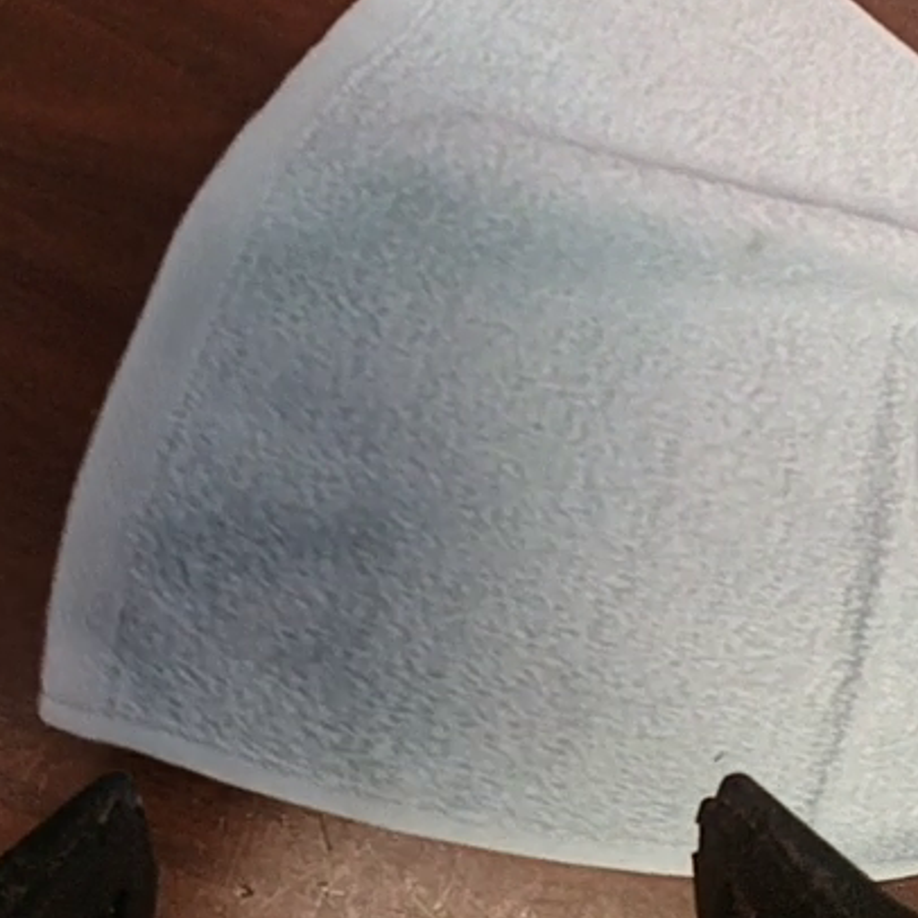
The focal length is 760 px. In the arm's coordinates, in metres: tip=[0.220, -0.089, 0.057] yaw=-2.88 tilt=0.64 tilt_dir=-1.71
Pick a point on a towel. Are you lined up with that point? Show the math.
Towel: pixel (602, 435)
Where the gripper would land, going straight down: (354, 740)
Offset right in the image ~ 0.053 m
Offset up in the image ~ 0.061 m
Image right, in the arm's axes = (cos(yaw), sin(yaw)) = (cos(-2.88), sin(-2.88)) = (-0.966, -0.259)
Image up, in the arm's axes = (-sin(yaw), cos(yaw)) = (0.259, -0.966)
Move = offset right * image right + offset up * image up = 0.053 * (-0.966, -0.259) + 0.061 * (0.259, -0.966) = (-0.035, -0.073) m
Goal = tip + move = (0.220, -0.089) + (-0.035, -0.073) = (0.185, -0.162) m
Length of the move = sqrt((-0.035)**2 + (-0.073)**2) = 0.081 m
Lined up (within 0.02 m)? 0.081 >= 0.02, so no
